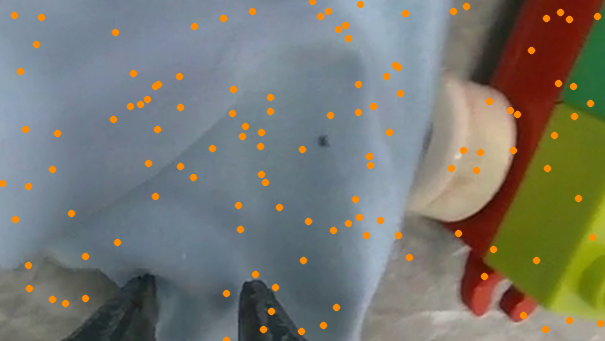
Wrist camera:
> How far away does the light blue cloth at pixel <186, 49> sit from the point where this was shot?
12.5 cm or so.
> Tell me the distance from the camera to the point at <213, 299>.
Maybe 14.6 cm.
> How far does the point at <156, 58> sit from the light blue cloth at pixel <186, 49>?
roughly 0.5 cm
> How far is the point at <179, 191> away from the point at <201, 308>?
The distance is about 2.7 cm.
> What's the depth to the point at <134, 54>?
It's about 12.5 cm away.
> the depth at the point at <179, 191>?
It's roughly 13.4 cm from the lens.
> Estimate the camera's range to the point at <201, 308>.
Around 14.6 cm.
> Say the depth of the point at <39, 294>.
The camera is 14.1 cm from the point at <39, 294>.
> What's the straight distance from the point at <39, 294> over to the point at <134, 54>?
It comes to 5.3 cm.
